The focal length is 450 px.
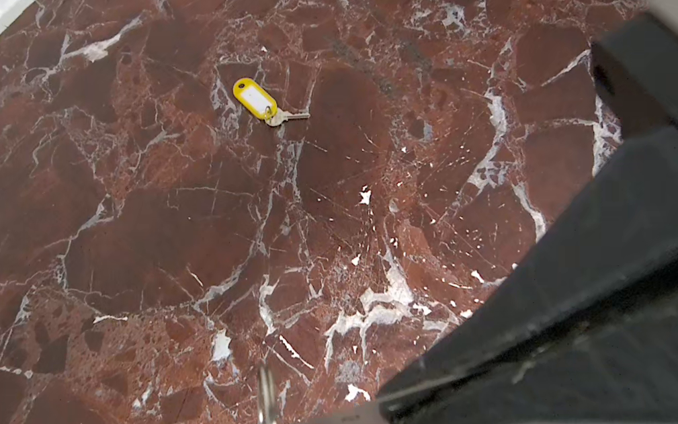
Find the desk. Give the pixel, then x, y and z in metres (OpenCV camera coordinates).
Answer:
(123, 248), at (-0.179, 0.028, 0.353)

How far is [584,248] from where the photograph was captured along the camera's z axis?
0.090m

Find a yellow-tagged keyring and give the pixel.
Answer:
(254, 97)

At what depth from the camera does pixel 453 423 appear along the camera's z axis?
100mm

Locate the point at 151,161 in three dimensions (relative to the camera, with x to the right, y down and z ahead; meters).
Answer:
(-0.167, -0.042, 0.377)

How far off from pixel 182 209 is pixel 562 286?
1.067ft

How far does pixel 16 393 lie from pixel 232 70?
305 millimetres

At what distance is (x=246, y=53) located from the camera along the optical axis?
0.415 metres

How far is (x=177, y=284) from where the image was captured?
1.134 feet

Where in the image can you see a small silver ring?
(267, 398)

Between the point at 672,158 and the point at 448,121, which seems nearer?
the point at 672,158

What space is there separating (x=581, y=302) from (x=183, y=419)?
0.996ft

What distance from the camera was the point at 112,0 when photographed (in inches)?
16.95

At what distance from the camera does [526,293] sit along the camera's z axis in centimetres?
9.5

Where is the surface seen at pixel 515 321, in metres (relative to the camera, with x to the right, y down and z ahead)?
(0.033, 0.020, 0.095)

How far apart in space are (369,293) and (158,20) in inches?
12.52

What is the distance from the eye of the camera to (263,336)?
1.108ft

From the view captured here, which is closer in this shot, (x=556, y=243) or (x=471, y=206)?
(x=556, y=243)

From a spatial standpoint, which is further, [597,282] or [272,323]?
[272,323]

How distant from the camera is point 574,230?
92mm
